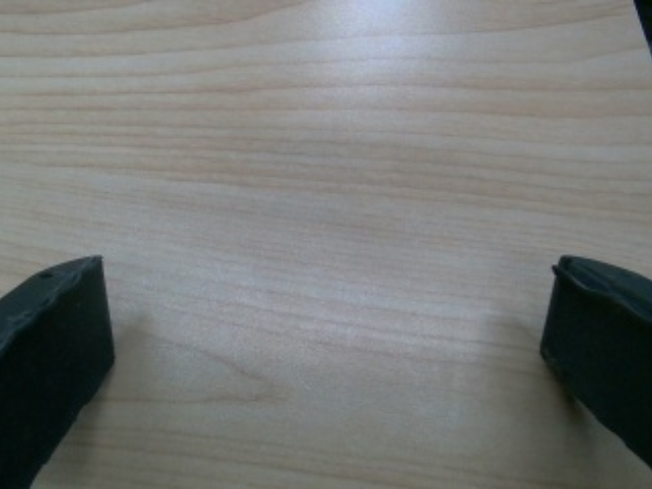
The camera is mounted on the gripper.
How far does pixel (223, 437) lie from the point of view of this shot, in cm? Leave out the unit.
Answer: 8.8
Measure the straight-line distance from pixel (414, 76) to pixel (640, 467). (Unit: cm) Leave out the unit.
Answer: 11.0
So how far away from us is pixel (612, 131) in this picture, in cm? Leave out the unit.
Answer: 13.1
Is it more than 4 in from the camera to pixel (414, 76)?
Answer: Yes
